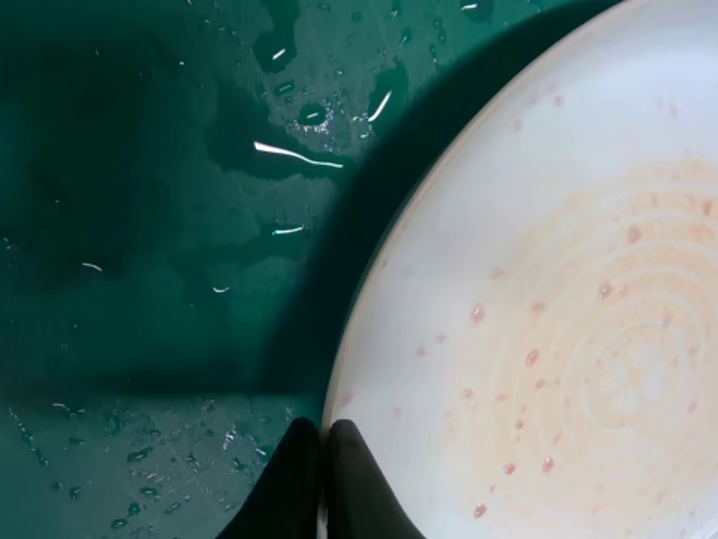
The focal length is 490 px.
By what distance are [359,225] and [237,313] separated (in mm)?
31

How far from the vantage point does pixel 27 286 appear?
0.083 m

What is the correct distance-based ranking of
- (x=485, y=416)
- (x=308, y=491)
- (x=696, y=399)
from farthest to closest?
(x=696, y=399)
(x=485, y=416)
(x=308, y=491)

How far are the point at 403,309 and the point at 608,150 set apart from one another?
0.058m

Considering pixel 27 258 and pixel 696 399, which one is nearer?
pixel 27 258

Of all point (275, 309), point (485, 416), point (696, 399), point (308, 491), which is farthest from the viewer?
point (696, 399)

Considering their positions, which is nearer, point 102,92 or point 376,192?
point 102,92

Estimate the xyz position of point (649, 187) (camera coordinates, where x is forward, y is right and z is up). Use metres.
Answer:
(0.119, 0.068, 0.019)

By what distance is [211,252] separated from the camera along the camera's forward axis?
9.2 centimetres

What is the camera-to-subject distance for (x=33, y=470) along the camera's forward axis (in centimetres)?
9.1

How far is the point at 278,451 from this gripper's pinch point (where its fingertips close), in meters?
0.019

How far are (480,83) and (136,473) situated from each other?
0.109 m

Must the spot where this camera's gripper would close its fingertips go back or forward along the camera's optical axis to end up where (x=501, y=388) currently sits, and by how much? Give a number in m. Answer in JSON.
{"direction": "forward", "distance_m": 0.026}

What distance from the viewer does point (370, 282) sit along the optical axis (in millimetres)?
103

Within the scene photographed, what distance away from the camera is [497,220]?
10.8 cm

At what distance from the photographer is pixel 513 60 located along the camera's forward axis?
104 millimetres

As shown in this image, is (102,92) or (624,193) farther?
(624,193)

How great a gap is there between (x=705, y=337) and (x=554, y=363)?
1.99 inches

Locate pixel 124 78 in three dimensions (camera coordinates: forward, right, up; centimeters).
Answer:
(8.0, -4.0, 3.3)

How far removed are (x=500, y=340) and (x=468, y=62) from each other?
6.2 cm

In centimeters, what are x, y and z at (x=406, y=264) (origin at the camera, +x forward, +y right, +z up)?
(10.3, 1.0, 0.1)

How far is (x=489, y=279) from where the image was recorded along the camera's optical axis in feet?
0.364

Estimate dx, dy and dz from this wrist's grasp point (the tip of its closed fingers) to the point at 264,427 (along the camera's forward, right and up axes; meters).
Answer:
(0.012, -0.013, -0.001)

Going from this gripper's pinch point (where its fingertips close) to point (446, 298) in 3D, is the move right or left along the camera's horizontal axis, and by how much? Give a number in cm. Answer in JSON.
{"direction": "right", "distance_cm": 2.7}

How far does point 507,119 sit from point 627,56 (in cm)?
3.1

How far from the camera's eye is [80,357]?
89mm

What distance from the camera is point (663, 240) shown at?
0.412 feet
